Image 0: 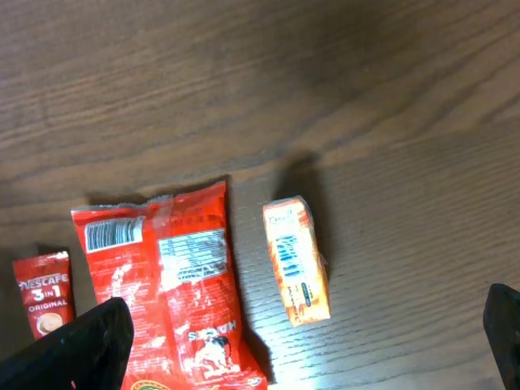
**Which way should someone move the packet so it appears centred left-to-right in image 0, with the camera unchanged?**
right

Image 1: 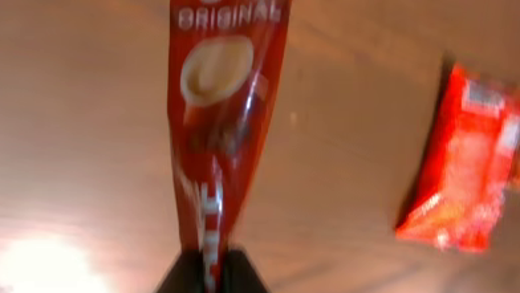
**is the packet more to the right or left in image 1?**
right

